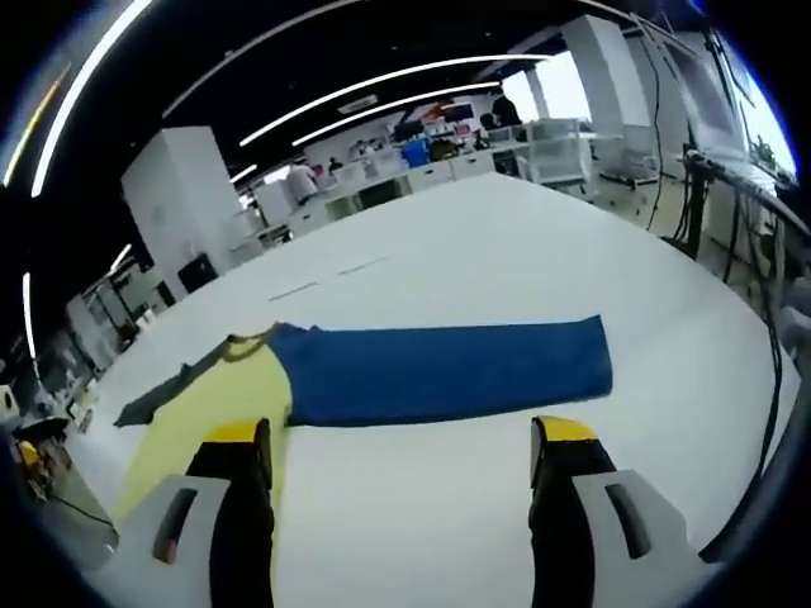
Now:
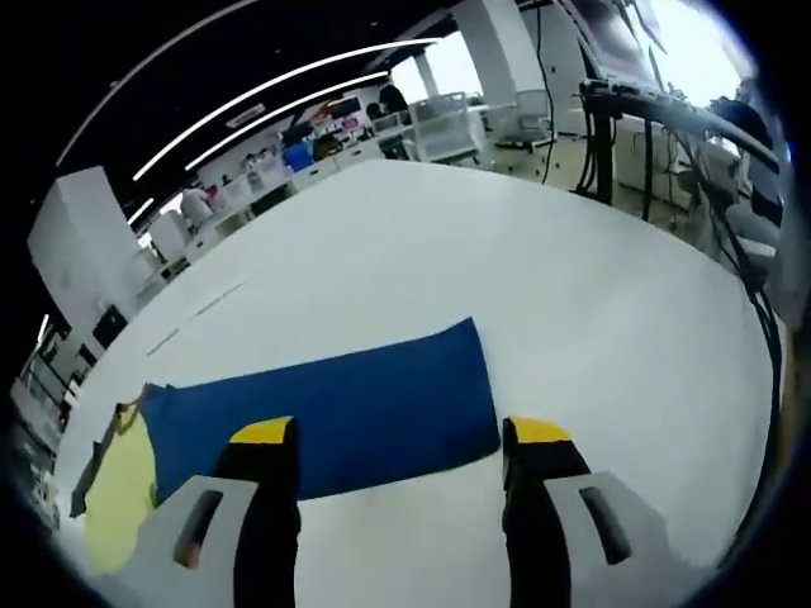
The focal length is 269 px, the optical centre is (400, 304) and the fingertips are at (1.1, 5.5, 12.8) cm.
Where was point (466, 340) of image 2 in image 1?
[594, 331]
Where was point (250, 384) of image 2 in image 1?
[401, 337]
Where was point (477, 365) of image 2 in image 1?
[601, 353]
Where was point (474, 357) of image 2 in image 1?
[600, 347]
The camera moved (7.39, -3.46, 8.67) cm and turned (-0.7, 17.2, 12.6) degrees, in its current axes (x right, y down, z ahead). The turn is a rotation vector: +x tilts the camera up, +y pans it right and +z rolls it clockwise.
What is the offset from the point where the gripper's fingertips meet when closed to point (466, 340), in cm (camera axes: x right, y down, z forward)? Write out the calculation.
In image 1: (594, 331)
Lens distortion: too large to triangulate
Estimated depth ≈ 16.1 cm
Right of the camera ≈ 4.1 cm
Down from the camera ≈ 2.2 cm
From the fingertips = (right, down, depth) - fingertips = (4.1, 2.2, 16.1) - (1.1, 5.5, 12.8) = (3.0, -3.3, 3.3) cm
Is that point where the fingertips would close? no
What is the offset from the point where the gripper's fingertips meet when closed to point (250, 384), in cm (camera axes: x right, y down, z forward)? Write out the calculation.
In image 1: (401, 337)
Lens distortion: too large to triangulate
Estimated depth ≈ 19.8 cm
Right of the camera ≈ -12.9 cm
Down from the camera ≈ 6.9 cm
From the fingertips = (right, down, depth) - fingertips = (-12.9, 6.9, 19.8) - (1.1, 5.5, 12.8) = (-14.0, 1.4, 7.0) cm
Is that point where the fingertips would close? no
